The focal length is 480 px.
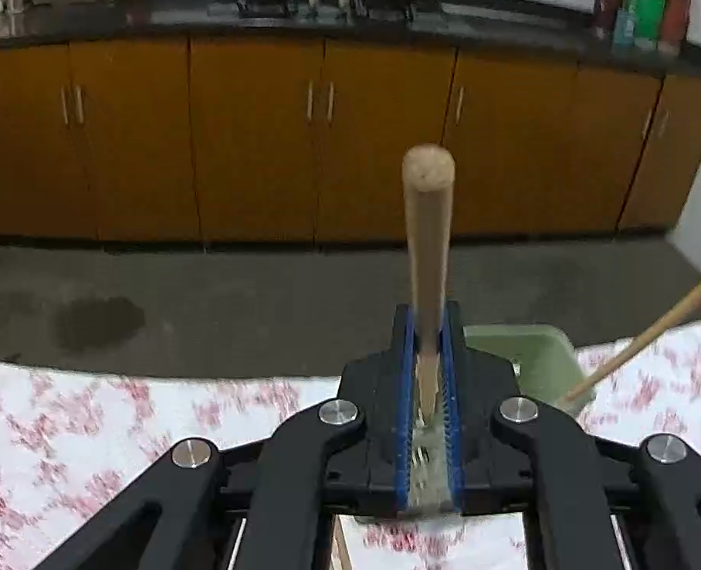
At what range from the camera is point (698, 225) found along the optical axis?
1617 millimetres

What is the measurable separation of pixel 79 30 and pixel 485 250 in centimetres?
154.9

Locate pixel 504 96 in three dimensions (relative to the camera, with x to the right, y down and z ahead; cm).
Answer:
(46.4, -57.0, 131.5)

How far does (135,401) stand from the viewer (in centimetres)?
38.9

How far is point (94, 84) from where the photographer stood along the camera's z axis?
1.153 m

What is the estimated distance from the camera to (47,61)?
1081 mm

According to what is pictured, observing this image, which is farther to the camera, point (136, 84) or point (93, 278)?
point (93, 278)

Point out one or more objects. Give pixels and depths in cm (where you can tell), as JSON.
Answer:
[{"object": "floral tablecloth", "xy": [44, 469]}, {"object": "wooden chopstick", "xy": [428, 230]}, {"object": "pale green utensil holder", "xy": [534, 354], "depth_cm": 28.8}]

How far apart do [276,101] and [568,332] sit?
1.122 metres

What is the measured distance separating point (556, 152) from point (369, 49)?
0.731 metres

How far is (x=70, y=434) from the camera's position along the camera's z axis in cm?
35.0

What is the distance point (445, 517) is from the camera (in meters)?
0.331

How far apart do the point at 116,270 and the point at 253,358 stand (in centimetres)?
61.4

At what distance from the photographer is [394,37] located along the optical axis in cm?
118.1

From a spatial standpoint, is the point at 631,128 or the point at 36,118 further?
the point at 631,128

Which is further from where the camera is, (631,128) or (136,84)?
(631,128)

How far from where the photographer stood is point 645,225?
172.4 centimetres

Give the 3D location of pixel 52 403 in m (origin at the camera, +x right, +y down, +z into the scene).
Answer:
(-0.276, 0.120, 0.368)
